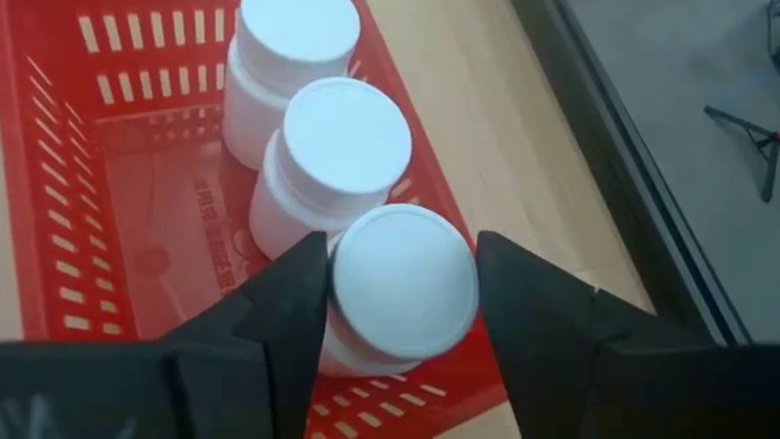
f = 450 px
left or right for the basket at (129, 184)
Answer:
Left.
left or right for the bottle at (338, 148)
Answer:
Left.
How far must the end effector move forward until its tips are level with the basket? [cm]
Answer:
6.0cm.
To center the gripper's aim on the bottle at (338, 148), which vertical direction in the camera picture?
Answer:
Up.
camera to the white cap at (405, 277) distance pls
[cm]
Answer:
9.7cm.
